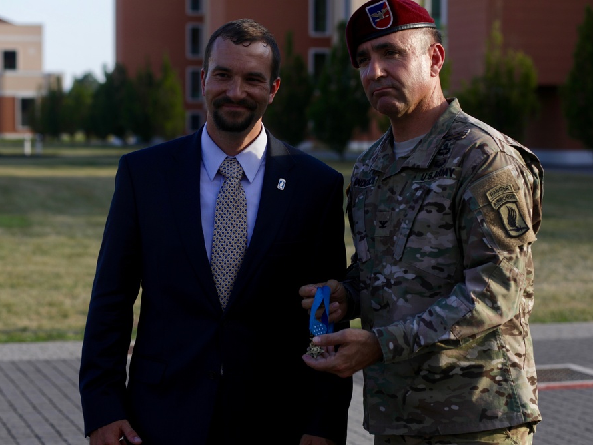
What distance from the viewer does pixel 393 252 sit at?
2.81 meters

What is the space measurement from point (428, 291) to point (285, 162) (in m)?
0.83

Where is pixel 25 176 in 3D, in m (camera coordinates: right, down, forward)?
(-10.03, -1.70, 33.87)

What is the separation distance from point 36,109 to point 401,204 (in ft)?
266

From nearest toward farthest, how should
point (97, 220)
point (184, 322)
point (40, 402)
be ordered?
point (184, 322), point (40, 402), point (97, 220)

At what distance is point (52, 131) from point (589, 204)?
201 ft

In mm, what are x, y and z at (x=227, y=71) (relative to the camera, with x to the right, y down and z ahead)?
(-238, -525, 3171)

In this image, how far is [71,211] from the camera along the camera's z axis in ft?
72.5

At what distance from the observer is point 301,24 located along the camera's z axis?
201ft

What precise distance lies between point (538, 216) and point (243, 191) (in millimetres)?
1015

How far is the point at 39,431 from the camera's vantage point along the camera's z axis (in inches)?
241

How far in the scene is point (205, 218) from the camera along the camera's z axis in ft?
10.4

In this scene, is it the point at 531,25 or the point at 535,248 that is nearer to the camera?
the point at 535,248

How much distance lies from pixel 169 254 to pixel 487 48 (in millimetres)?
32716

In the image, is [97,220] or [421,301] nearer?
[421,301]

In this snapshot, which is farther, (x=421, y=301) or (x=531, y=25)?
(x=531, y=25)

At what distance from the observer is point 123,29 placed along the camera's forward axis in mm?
78726

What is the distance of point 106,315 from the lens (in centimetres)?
314

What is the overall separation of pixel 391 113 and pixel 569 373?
5703 mm

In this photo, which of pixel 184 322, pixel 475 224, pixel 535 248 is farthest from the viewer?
pixel 535 248

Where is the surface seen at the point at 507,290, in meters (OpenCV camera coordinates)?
(0.60, 0.19, 2.58)

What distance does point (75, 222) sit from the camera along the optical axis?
19934 mm

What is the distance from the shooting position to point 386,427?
284cm
